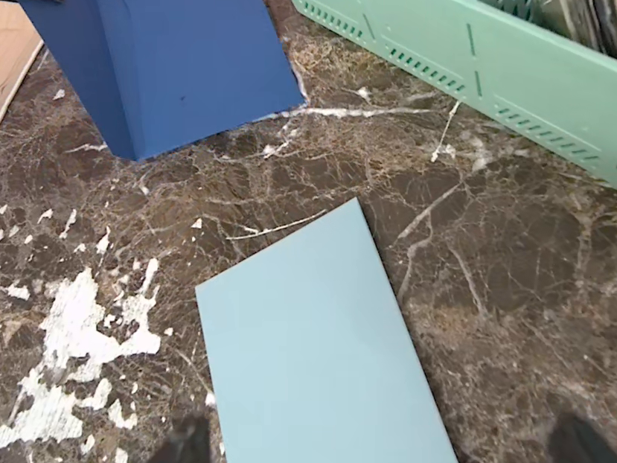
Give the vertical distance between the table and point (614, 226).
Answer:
0.0 cm.
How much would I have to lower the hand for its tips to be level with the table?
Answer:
16.2 cm.
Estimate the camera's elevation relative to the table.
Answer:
26.6 cm.
